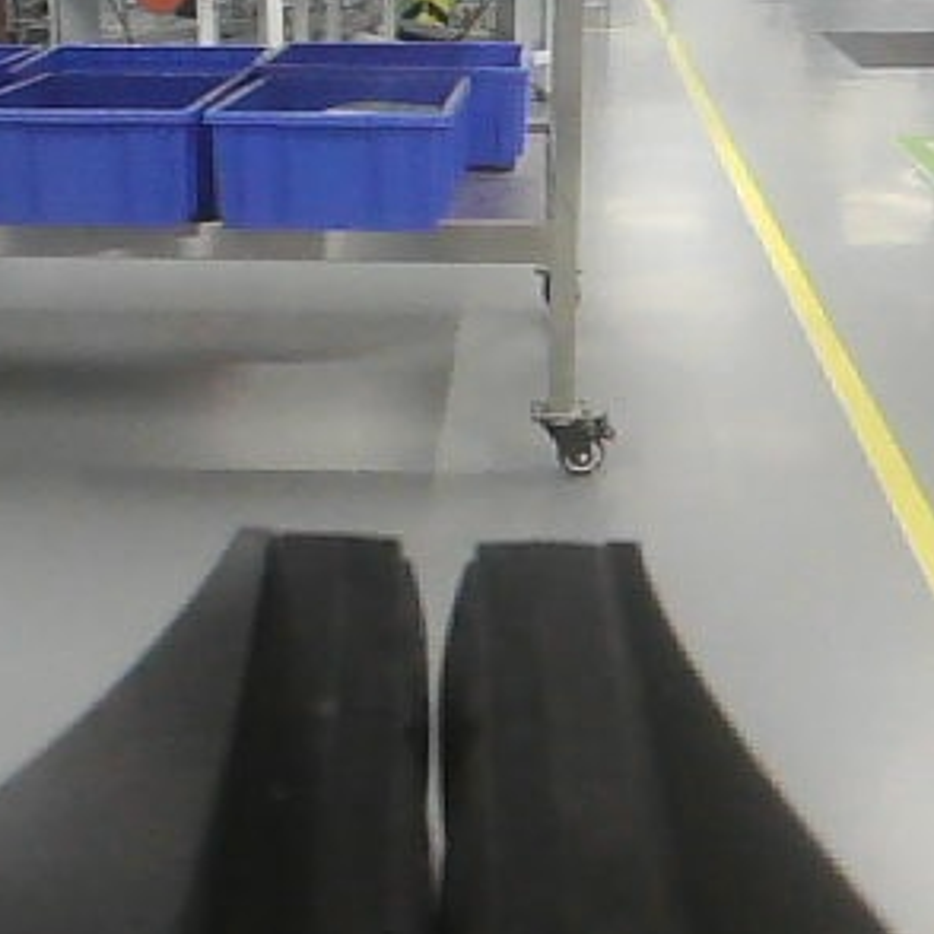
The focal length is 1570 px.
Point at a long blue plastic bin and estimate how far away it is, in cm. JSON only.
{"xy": [312, 147], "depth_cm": 214.5}
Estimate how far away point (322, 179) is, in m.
2.16
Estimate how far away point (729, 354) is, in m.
2.80
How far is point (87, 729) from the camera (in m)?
0.09
